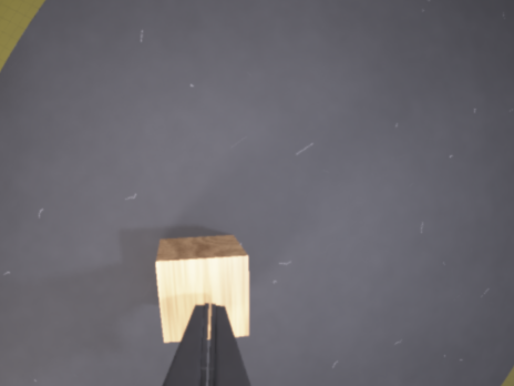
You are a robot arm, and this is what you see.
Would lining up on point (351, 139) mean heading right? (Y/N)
Y
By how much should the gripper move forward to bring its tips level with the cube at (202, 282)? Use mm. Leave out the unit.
10
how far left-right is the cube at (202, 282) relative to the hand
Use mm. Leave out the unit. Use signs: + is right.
-3
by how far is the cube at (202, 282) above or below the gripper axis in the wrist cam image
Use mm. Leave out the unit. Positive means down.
-10
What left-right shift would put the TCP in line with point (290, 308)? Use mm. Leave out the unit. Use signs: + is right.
47
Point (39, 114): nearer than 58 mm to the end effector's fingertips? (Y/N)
N
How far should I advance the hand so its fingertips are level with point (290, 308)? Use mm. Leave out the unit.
41
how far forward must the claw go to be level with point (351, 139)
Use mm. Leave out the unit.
82
